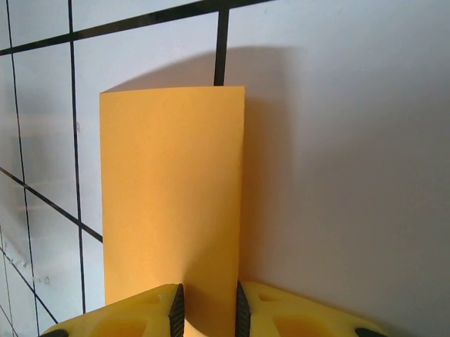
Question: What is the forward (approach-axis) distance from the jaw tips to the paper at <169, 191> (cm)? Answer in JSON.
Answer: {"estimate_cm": 1.8}

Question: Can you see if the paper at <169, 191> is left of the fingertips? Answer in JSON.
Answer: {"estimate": true}

